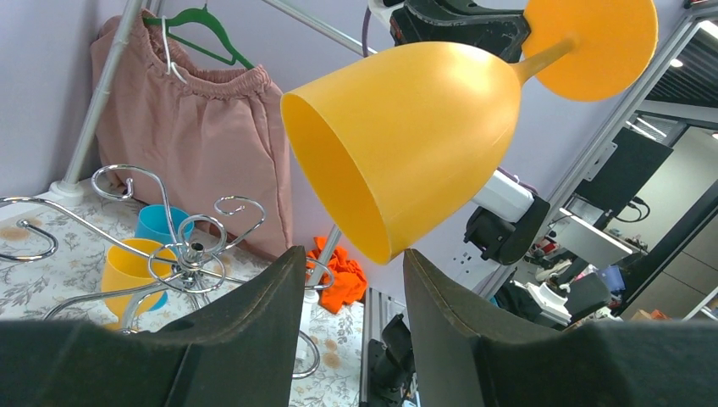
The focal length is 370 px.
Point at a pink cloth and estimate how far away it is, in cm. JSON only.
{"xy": [198, 131], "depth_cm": 69.2}
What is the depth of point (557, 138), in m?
0.870
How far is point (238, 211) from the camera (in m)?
0.764
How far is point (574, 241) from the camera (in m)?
1.180
